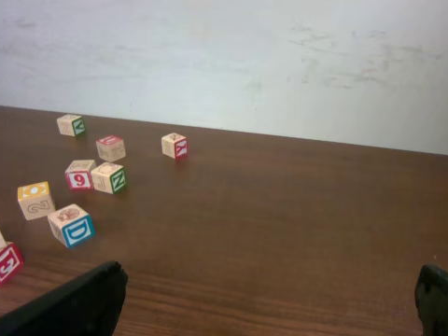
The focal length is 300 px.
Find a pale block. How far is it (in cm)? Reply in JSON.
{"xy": [35, 201], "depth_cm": 35.3}
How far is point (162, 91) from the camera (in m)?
0.614
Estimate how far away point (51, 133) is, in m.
0.567
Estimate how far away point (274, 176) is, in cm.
48.6
